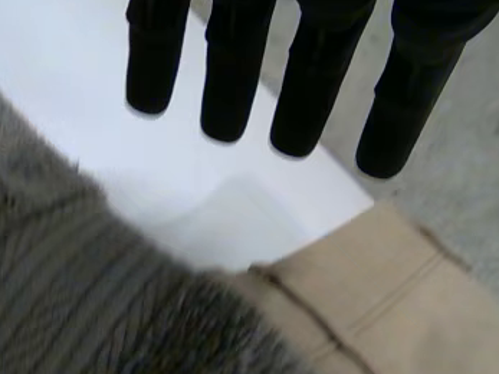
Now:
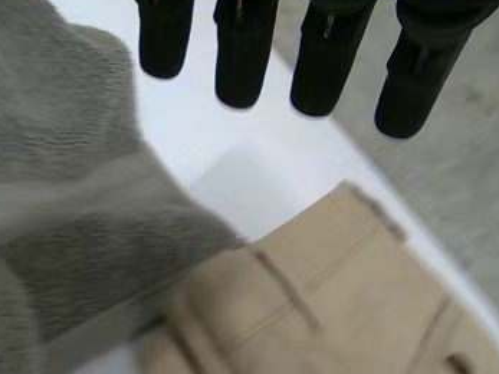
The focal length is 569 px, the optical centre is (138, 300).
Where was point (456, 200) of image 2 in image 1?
[492, 251]
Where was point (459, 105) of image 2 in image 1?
[489, 137]
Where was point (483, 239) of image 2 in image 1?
out of view
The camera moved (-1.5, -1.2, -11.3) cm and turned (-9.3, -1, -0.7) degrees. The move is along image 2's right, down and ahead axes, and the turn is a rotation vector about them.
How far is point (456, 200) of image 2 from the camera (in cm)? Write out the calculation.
In image 1: (492, 251)
Lens distortion: small
Corrected for the turn = (492, 251) rotated by (9.3, 1, 0.7) degrees = (517, 159)
Parallax in x = 517 - 456 = 61 px
Pixels from centre = 517 - 138 = 379 px
Depth = (focal length × move right - pixels from centre × move ahead) / parallax = (569 × (-1.5) - 379 × (-11.3)) / 61 = (-853.5 - (-4282.7)) / 61 = 3429.2 / 61 = 56.2 cm
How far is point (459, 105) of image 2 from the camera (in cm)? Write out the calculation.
In image 1: (489, 137)
Lens distortion: small
Corrected for the turn = (489, 137) rotated by (9.3, 1, 0.7) degrees = (528, 33)
Parallax in y = 33 - 105 = -72 px
Pixels from centre = 33 - 300 = -267 px
Depth = (focal length × move down - pixels from centre × move ahead) / parallax = (569 × (-1.2) - (-267) × (-11.3)) / (-72) = (-682.8 - 3017.1) / (-72) = -3699.9 / (-72) = 51.4 cm
